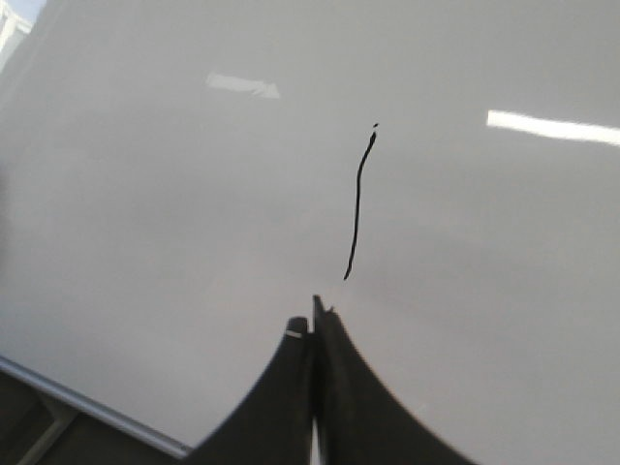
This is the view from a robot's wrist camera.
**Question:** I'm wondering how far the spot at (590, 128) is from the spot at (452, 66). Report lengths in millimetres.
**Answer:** approx 99 millimetres

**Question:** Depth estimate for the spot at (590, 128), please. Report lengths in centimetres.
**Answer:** It's roughly 31.4 centimetres from the lens.

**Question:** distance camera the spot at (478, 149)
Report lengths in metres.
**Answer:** Close to 0.343 metres.

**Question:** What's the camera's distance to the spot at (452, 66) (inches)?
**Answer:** Approximately 13.5 inches.

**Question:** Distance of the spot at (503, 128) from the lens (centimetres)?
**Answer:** 33.5 centimetres.

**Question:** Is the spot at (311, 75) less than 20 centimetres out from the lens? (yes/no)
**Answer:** No

